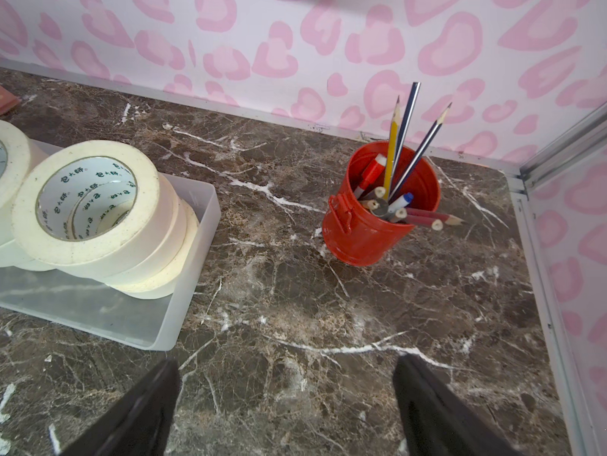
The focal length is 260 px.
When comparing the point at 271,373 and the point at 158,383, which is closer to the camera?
the point at 158,383

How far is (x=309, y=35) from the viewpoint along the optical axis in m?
0.347

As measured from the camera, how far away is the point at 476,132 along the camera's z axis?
0.443 metres

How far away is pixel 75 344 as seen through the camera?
0.824ft

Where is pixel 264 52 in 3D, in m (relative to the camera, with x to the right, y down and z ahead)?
(-0.058, -0.238, 0.368)

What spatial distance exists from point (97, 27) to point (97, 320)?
400 mm

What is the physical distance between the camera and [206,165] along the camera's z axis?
1.205 feet

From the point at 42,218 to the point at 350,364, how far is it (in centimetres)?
32.2

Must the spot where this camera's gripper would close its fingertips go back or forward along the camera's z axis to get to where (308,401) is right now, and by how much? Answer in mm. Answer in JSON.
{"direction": "forward", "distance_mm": 174}

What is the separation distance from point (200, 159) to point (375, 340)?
32.9cm

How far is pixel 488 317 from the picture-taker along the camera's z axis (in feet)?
1.121

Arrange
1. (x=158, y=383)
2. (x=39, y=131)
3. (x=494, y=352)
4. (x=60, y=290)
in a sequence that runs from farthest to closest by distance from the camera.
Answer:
1. (x=39, y=131)
2. (x=494, y=352)
3. (x=60, y=290)
4. (x=158, y=383)

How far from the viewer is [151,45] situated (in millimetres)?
375

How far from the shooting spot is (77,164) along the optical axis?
216mm

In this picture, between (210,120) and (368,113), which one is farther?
(368,113)

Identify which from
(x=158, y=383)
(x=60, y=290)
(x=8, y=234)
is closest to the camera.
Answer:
(x=158, y=383)

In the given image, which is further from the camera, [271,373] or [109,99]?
[109,99]

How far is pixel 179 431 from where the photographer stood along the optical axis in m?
0.239

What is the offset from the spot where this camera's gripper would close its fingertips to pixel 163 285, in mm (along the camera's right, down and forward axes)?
(-139, 4, 158)

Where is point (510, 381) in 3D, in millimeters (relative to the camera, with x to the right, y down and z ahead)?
(236, 165, 314)

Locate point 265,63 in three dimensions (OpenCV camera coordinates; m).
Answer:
(-0.059, -0.231, 0.382)

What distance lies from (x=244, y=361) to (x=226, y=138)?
29.8 centimetres

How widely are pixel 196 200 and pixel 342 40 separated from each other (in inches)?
10.89

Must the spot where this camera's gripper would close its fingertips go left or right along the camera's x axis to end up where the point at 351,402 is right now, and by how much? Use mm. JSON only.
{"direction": "right", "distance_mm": 57}

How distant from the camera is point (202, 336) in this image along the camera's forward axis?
0.275 m

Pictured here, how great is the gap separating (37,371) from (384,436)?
0.359 metres

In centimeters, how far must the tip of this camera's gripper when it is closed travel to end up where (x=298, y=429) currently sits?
21.4
